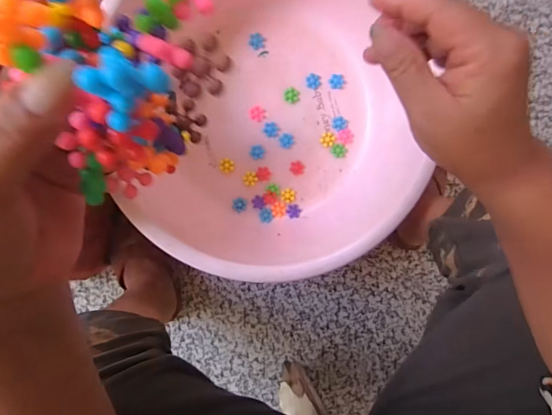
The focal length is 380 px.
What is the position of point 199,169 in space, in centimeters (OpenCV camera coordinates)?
(-13.5, -6.8, 68.0)

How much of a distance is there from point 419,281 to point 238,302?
353 millimetres

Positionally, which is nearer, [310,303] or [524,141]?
[524,141]

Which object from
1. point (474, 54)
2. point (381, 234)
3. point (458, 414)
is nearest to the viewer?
point (474, 54)

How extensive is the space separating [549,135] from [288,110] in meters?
0.513

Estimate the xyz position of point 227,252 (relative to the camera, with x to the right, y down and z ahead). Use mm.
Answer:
(-82, 76, 648)

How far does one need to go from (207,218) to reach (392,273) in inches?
14.58

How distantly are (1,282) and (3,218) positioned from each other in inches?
1.16

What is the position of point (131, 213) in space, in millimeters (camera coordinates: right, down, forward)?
(-201, 8, 533)

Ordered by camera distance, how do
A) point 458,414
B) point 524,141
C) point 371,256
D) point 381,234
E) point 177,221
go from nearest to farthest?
point 524,141 < point 458,414 < point 381,234 < point 177,221 < point 371,256

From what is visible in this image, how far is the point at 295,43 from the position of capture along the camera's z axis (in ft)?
2.197

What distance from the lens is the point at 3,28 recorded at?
0.392 ft

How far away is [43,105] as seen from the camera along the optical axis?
0.417 ft

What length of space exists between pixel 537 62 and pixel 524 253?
67.4 centimetres

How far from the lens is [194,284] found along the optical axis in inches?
28.43

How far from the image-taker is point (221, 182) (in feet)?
2.276

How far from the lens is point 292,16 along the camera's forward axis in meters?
0.663

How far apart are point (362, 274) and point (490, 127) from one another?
0.559 meters

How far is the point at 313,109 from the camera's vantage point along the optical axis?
69.1 cm

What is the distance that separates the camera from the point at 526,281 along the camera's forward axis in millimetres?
260

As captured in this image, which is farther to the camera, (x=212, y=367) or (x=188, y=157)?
(x=212, y=367)

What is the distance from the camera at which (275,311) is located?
0.736 m

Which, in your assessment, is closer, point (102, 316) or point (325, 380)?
point (102, 316)
